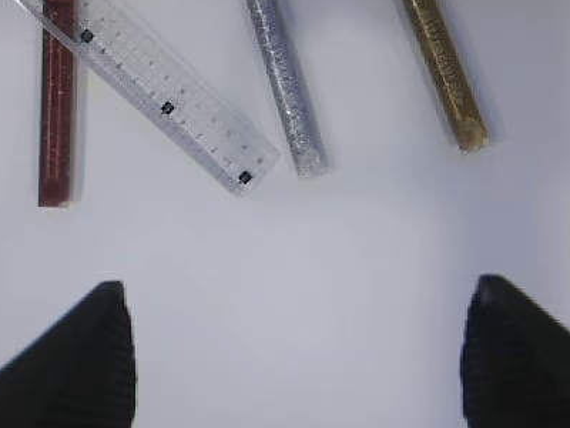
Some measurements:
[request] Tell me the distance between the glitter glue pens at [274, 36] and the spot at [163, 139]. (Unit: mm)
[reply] 75 mm
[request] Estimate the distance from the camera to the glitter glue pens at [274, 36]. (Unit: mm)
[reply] 316 mm
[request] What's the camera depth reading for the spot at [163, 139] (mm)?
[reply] 341 mm
